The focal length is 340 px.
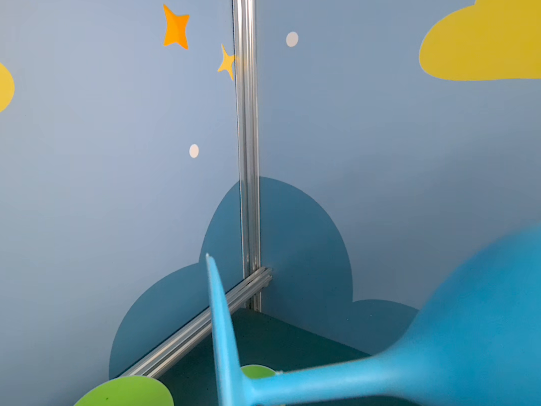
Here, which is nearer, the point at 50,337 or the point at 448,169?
the point at 50,337

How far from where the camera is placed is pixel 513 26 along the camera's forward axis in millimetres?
540

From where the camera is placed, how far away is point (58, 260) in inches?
17.53

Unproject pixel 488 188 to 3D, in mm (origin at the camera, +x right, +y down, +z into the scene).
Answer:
(354, -17, 597)

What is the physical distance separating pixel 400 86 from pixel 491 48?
12.8 centimetres

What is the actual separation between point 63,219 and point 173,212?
207 millimetres

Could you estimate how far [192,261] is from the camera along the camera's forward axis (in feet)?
2.279

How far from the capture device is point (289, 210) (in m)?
0.796

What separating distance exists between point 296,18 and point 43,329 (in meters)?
0.658

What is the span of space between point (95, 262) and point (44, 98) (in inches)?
8.91

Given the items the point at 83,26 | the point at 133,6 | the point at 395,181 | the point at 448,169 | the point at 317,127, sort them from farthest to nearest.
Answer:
the point at 317,127
the point at 395,181
the point at 448,169
the point at 133,6
the point at 83,26

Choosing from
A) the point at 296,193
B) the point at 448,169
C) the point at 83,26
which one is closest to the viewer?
the point at 83,26

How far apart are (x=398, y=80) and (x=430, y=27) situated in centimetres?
7.9

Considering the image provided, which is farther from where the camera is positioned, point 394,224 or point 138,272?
point 394,224

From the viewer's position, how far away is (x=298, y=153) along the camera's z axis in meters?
0.749

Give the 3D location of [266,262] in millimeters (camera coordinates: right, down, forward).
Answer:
(-16, 150, 869)

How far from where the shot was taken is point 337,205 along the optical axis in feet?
2.406

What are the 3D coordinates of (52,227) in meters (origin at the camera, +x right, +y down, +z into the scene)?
(-0.298, 0.032, 0.433)

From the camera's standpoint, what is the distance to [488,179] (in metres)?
0.594

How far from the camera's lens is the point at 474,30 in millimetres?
562

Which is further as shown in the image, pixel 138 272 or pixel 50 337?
pixel 138 272

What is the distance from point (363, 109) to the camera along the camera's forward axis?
2.176ft

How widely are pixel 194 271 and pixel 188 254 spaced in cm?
4.4
